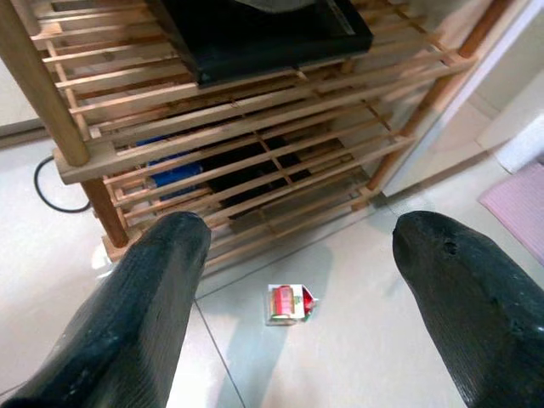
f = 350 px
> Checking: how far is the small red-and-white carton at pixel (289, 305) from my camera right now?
69.3 centimetres
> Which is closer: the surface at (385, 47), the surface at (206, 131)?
The surface at (206, 131)
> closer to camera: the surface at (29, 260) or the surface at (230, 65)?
The surface at (230, 65)
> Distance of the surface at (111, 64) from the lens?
43.4 centimetres
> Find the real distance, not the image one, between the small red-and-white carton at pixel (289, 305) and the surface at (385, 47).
50.0 centimetres
